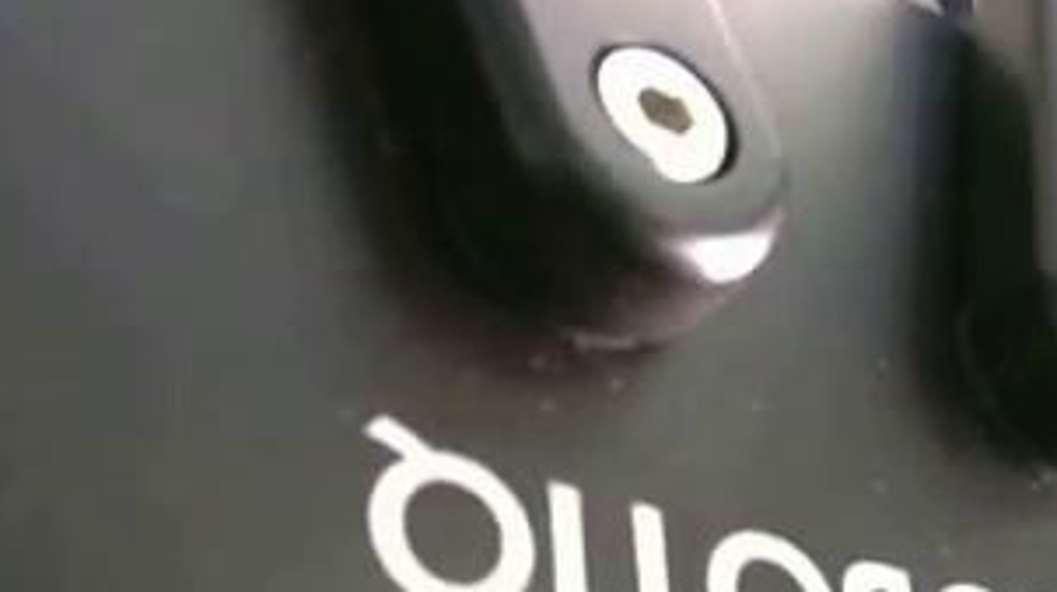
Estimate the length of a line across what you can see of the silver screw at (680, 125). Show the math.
True size ≈ 1.0 cm
Edges: (608, 53), (724, 169)
Apparent size = √((724 - 608)² + (169 - 53)²) = 164 px
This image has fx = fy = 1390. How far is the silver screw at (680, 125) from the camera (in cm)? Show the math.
Depth = focal length × true size / apparent size = 1390 × 1.0 / 164 = 8.5 cm
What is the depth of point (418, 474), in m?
0.075
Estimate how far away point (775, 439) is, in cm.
8.7
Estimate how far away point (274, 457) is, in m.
0.071
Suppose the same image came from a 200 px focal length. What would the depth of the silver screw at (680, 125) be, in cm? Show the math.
Depth = focal length × true size / apparent size = 200 × 1.0 / 164 = 1.2 cm
